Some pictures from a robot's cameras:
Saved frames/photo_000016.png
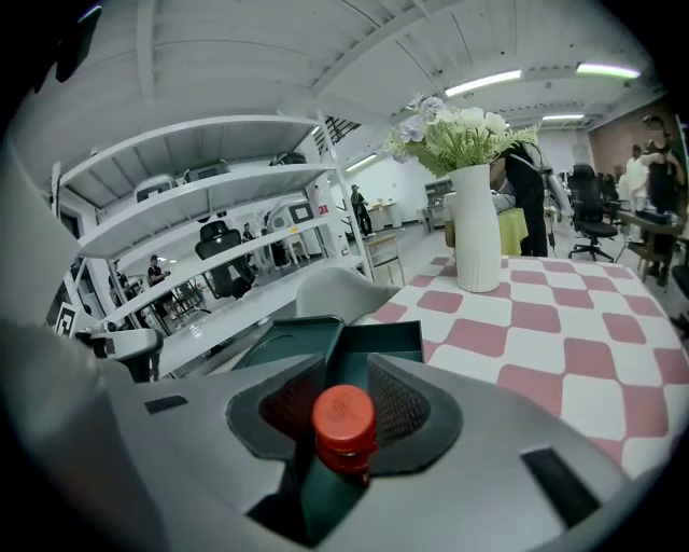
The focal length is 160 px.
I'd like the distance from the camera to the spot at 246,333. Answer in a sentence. The spot at 246,333 sits about 129.1 cm away.
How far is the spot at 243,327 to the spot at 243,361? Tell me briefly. Around 81.3 cm, point to point.
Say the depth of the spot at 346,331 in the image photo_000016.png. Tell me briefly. 23.9 cm.
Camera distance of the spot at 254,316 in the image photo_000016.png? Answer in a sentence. That's 94.3 cm.
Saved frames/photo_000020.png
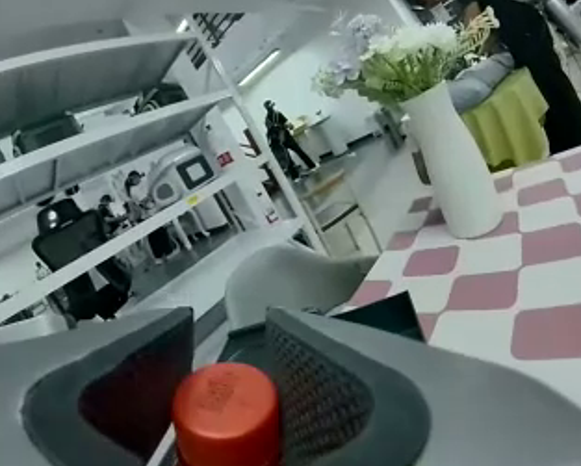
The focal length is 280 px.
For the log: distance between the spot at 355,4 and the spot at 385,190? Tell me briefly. Straight line: 316.7 cm.
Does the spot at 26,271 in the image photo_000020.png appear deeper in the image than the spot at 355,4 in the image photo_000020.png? yes
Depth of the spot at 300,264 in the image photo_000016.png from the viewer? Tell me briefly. 428.5 cm, roughly.
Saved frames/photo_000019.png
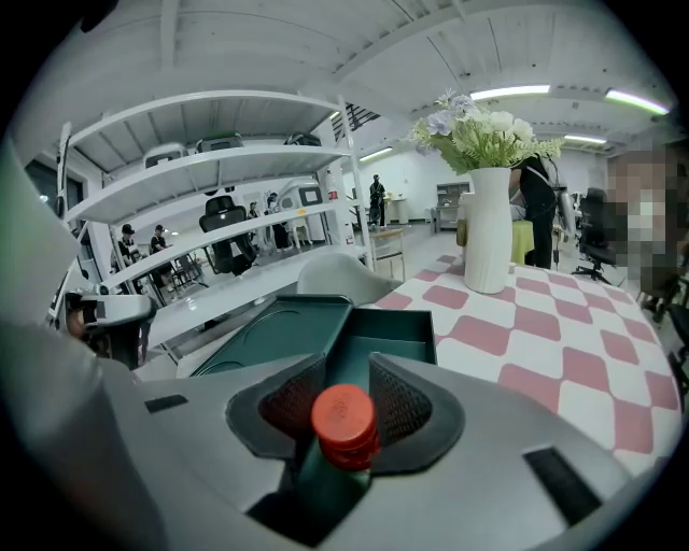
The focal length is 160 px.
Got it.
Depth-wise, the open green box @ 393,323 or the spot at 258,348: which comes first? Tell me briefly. the spot at 258,348
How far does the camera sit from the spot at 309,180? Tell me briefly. 123.5 cm, roughly.
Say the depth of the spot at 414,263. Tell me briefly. 252.6 cm or so.
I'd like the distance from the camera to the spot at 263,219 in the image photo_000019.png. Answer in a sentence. I'd estimate 91.2 cm.
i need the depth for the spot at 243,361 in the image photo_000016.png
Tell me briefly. 20.4 cm from the camera.
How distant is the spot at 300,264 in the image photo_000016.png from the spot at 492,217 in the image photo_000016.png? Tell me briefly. Close to 432.0 cm.
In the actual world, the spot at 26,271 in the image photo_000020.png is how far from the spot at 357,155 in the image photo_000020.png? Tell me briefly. Roughly 758.1 cm in a straight line.
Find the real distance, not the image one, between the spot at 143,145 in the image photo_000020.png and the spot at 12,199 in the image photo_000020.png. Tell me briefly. Around 82.8 cm.
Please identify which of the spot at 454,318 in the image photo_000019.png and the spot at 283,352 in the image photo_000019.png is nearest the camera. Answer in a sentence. The spot at 283,352 in the image photo_000019.png is closest.
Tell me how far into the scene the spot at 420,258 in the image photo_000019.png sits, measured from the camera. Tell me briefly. Somewhere near 264.3 cm.
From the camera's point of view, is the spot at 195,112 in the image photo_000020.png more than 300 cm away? no
